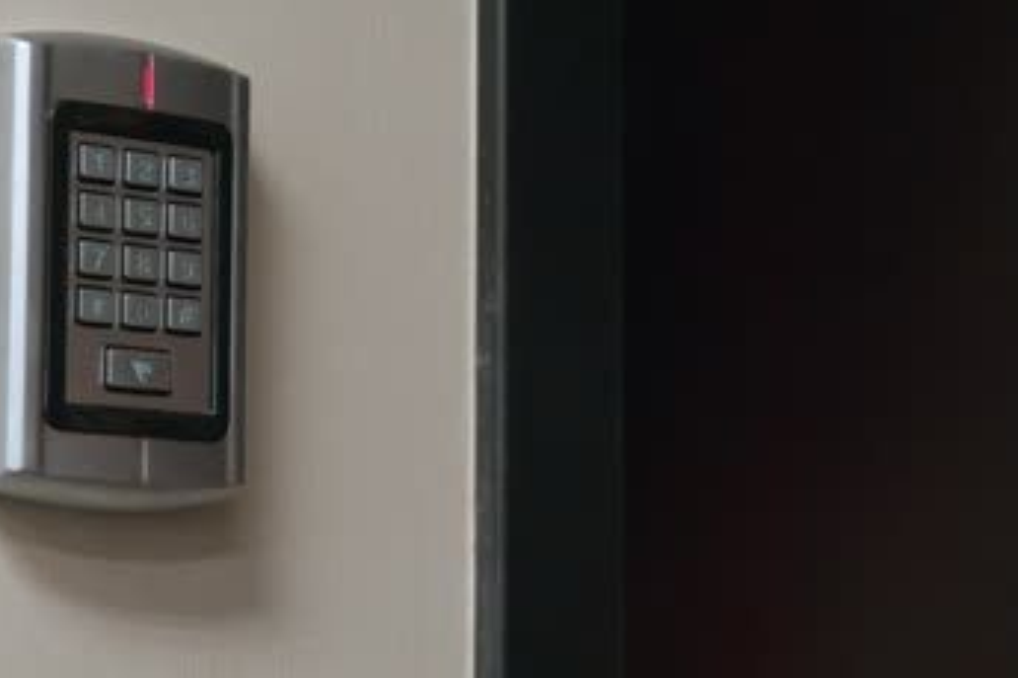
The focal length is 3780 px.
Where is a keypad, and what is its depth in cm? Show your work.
Pixel: (140, 273)
Endpoints: (134, 143), (143, 398)
Apparent size = √((143 − 134)² + (398 − 143)²) = 255 px
Real size ≈ 6.7 cm
Distance from the camera = focal length × real size / apparent size = 3780 × 6.7 / 255 = 99.3 cm
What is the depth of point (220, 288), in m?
1.01
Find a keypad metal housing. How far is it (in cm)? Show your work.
Pixel: (39, 282)
Endpoints: (93, 39), (105, 507)
Apparent size = √((105 − 93)² + (507 − 39)²) = 468 px
Real size ≈ 12.3 cm
Distance from the camera = focal length × real size / apparent size = 3780 × 12.3 / 468 = 99.3 cm
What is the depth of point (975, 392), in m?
1.25
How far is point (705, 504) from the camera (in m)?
1.15
